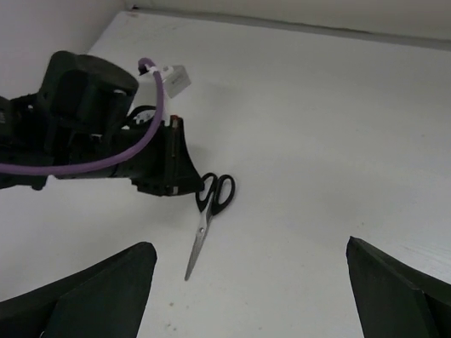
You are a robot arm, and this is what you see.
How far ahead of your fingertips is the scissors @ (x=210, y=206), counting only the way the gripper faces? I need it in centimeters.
22.9 cm
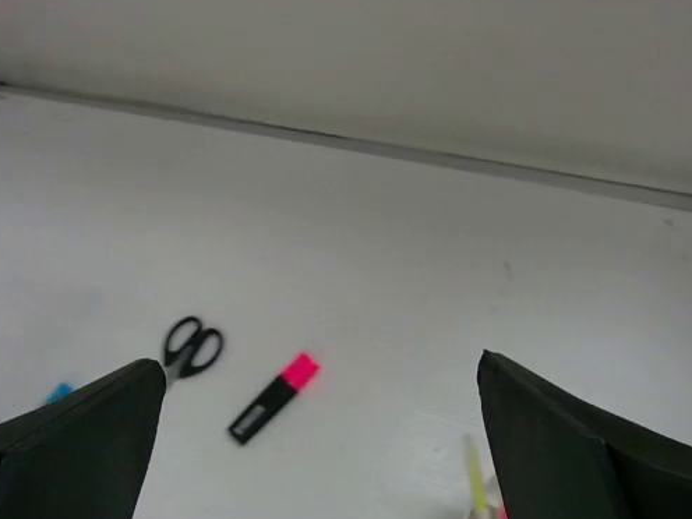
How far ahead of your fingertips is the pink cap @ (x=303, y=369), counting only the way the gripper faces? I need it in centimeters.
21.0 cm
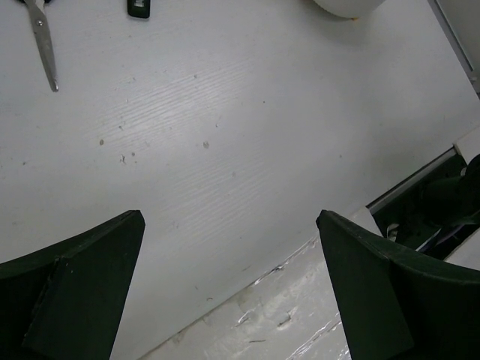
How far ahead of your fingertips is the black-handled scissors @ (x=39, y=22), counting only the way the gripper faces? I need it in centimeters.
23.2 cm
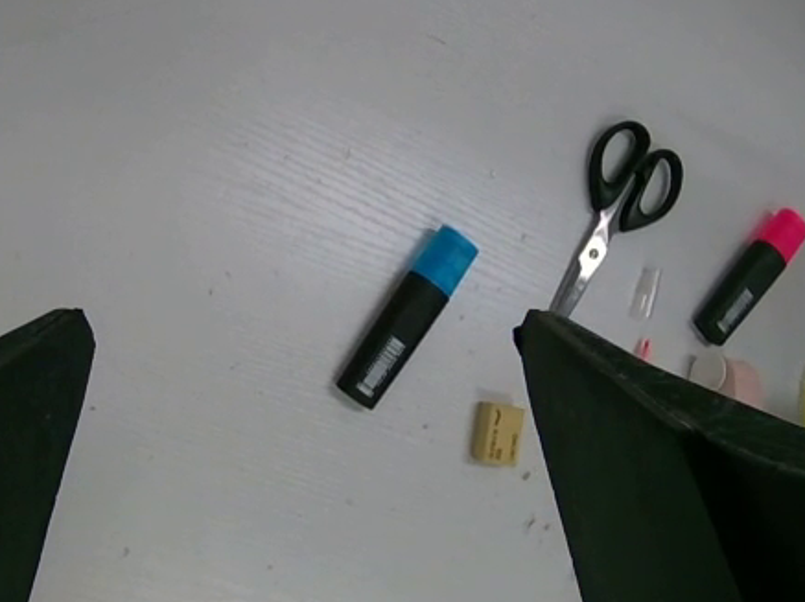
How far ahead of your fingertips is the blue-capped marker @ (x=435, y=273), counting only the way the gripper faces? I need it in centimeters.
14.7 cm
